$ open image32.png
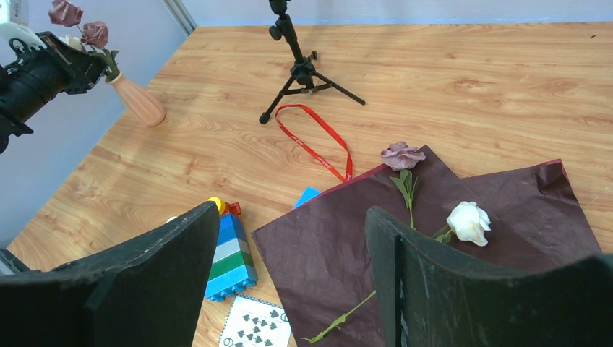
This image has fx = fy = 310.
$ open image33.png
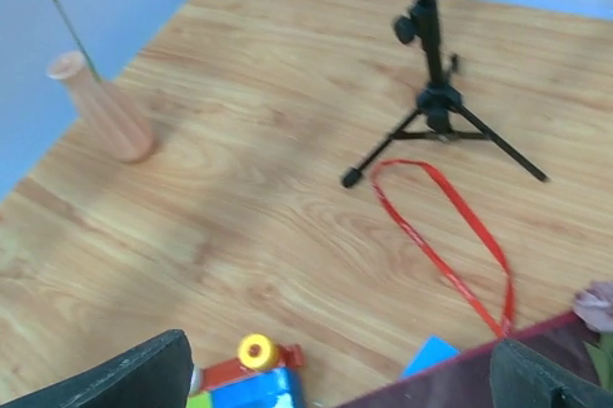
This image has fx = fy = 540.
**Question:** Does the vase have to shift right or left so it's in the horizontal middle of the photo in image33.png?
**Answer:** right

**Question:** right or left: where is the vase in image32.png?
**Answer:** left

